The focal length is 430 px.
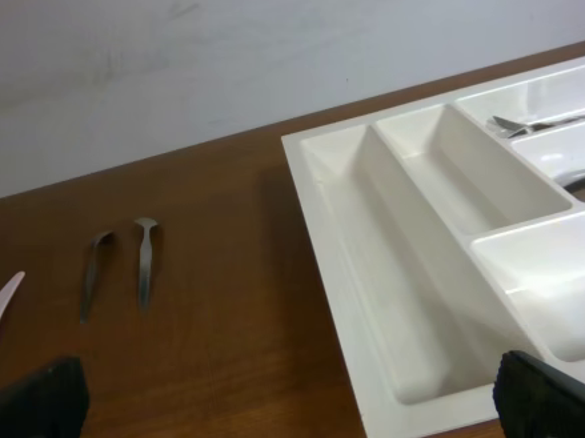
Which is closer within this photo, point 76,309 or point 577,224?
point 577,224

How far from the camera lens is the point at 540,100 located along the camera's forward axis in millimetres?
452

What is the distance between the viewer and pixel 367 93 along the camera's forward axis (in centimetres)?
61.8

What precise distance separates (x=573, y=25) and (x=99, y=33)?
2.097ft

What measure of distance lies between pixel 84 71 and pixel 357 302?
0.487m

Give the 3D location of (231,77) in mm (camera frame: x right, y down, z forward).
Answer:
(-82, -189, 580)

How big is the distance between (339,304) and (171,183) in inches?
13.78

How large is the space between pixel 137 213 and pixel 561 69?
0.483 meters

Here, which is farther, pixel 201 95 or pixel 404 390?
pixel 201 95

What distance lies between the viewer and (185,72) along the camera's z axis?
1.864 ft

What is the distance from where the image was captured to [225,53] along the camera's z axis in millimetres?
562

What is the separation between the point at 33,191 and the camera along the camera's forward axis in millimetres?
619

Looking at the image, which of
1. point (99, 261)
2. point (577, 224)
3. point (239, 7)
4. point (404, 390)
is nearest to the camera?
point (404, 390)

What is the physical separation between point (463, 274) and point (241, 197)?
266 millimetres

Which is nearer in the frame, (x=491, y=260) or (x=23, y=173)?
(x=491, y=260)

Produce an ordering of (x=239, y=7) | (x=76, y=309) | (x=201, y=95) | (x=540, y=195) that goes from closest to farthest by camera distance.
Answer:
(x=540, y=195)
(x=76, y=309)
(x=239, y=7)
(x=201, y=95)

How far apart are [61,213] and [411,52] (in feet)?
1.660

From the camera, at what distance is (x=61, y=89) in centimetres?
56.1

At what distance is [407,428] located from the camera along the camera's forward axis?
0.193 m

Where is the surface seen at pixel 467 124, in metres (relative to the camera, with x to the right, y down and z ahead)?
(0.164, -0.089, 0.404)

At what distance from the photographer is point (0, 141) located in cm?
58.7

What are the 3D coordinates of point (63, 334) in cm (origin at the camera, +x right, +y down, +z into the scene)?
(-19.2, 9.7, 36.0)

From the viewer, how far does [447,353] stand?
268 mm
